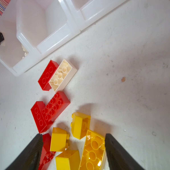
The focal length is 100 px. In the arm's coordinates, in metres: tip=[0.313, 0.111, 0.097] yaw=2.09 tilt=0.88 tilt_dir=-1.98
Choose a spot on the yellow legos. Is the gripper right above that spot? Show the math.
Yellow legos: at (93, 148)
Spot straight below the gripper: (100, 124)
Offset right in the picture ≈ -0.006 m
Offset up in the picture ≈ -0.030 m
Picture right, in the arm's axes = (cos(yaw), sin(yaw)) = (cos(2.09), sin(2.09)) = (-0.496, 0.868)
Picture up, in the arm's axes = (-sin(yaw), cos(yaw)) = (-0.868, -0.496)
Move = offset right × picture right + offset up × picture up = -0.006 × (-0.496, 0.868) + (-0.030) × (-0.868, -0.496) = (0.029, 0.010) m
Target = tip + move = (0.313, 0.111) + (0.029, 0.010) = (0.342, 0.121) m
Distance to move = √(0.029² + 0.010²) = 0.031 m
Lined up (within 0.02 m)? 0.031 ≥ 0.02, so no
